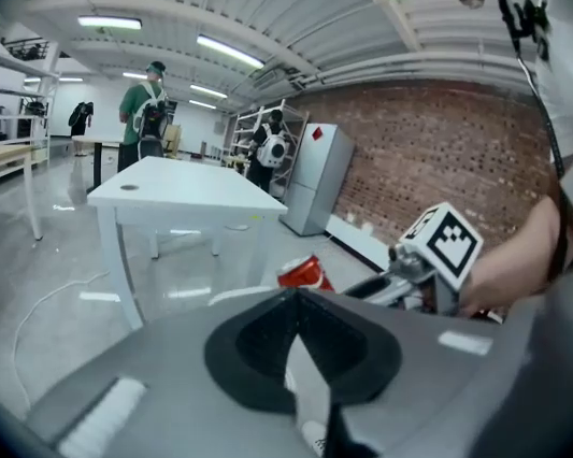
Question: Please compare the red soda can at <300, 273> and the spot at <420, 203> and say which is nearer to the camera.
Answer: The closer one is the red soda can at <300, 273>.

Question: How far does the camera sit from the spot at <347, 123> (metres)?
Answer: 1.99 m, roughly.

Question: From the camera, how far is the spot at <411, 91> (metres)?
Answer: Roughly 1.21 m from the viewpoint.

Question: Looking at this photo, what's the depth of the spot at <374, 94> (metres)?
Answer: Roughly 1.58 m.

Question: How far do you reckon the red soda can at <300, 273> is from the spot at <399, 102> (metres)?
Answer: Estimated: 2.39 m.

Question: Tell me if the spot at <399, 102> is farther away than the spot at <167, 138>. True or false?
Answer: False.

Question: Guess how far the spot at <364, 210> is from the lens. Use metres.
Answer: Approximately 1.91 m.

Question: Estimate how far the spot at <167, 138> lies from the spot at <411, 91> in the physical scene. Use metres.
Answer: About 5.50 m.

